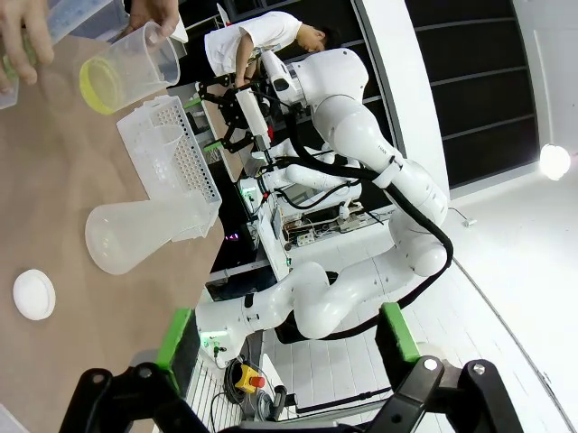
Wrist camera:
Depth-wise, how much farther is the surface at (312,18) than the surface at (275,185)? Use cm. about 192.2 cm
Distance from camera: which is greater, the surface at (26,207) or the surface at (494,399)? the surface at (26,207)
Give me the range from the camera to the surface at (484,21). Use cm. about 345.2 cm
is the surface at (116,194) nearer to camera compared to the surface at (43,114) no
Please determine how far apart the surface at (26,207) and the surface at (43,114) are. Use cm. about 14.5 cm
